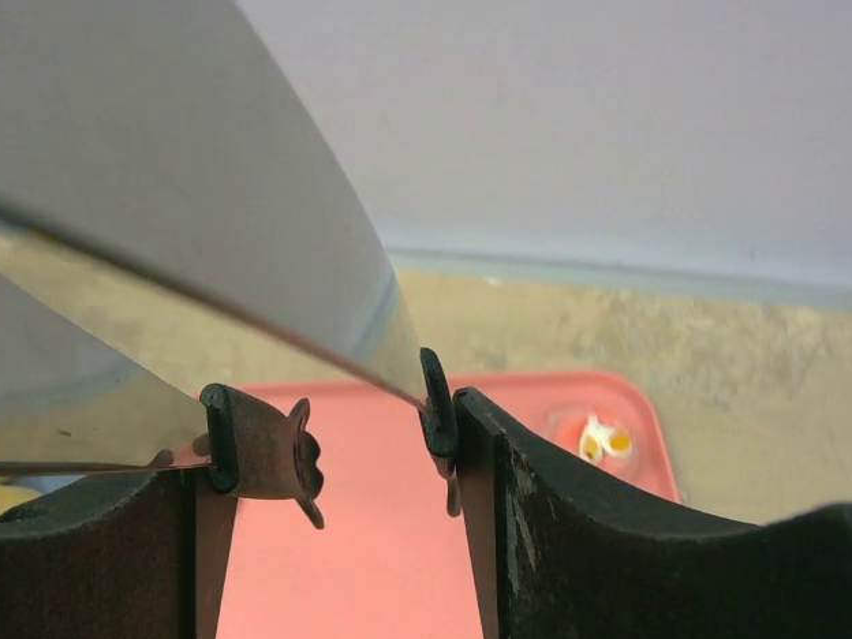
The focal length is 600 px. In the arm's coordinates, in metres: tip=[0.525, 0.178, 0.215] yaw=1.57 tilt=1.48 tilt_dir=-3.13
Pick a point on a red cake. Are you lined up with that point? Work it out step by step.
Red cake: at (597, 437)
Spot straight below the gripper: (407, 574)
Error right in the image ≈ 0.107 m
Error up in the image ≈ 0.061 m
Image right, in the arm's axes = (cos(yaw), sin(yaw)) = (cos(1.57), sin(1.57)) = (0.001, 1.000)
Image up, in the arm's axes = (-sin(yaw), cos(yaw)) = (-1.000, 0.001)
Move = error right · image right + error up · image up = 0.107 · (0.001, 1.000) + 0.061 · (-1.000, 0.001) = (-0.061, 0.107) m
New position = tip + move = (0.525, 0.178) + (-0.061, 0.107) = (0.464, 0.285) m
Length of the move = √((-0.061)² + 0.107²) = 0.123 m
Lined up (within 0.02 m)? 0.123 ≥ 0.02, so no
